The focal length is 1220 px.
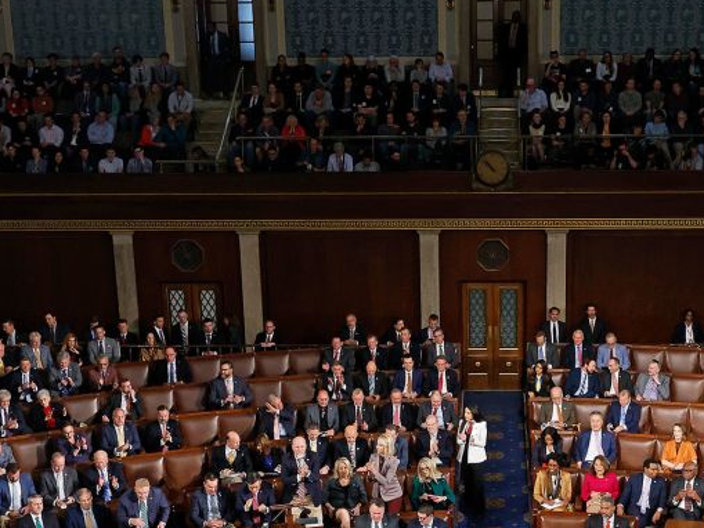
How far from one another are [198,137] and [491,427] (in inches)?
297

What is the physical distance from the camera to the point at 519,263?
57.0ft

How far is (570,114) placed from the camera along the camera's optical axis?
58.7 feet

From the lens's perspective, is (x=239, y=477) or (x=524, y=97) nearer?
(x=239, y=477)

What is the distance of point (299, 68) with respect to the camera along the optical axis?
64.1ft

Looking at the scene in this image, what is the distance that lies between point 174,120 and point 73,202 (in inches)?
84.0

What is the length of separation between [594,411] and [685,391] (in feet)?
4.63

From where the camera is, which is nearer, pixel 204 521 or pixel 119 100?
pixel 204 521

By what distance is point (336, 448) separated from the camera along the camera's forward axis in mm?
12429

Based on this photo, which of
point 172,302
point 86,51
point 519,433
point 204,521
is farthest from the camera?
point 86,51

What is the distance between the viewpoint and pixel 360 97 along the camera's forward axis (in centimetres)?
1869

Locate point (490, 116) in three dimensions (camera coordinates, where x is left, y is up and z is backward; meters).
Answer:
(-2.22, 2.33, -19.55)

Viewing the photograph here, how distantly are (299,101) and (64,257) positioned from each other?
4131 mm

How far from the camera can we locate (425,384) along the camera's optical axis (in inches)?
583

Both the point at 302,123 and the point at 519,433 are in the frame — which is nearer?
the point at 519,433

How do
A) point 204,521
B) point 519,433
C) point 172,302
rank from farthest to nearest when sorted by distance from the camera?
point 172,302, point 519,433, point 204,521

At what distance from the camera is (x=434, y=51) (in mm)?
20643

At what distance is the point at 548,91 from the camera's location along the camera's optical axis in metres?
18.3

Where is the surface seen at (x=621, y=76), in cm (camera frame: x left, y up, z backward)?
(-421, 292, -1899)

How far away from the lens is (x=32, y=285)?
1832 centimetres

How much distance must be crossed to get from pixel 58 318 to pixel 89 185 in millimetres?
2043

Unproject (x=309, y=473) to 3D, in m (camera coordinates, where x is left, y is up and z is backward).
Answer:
(0.42, -2.08, -12.02)

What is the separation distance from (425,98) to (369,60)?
8.57 ft
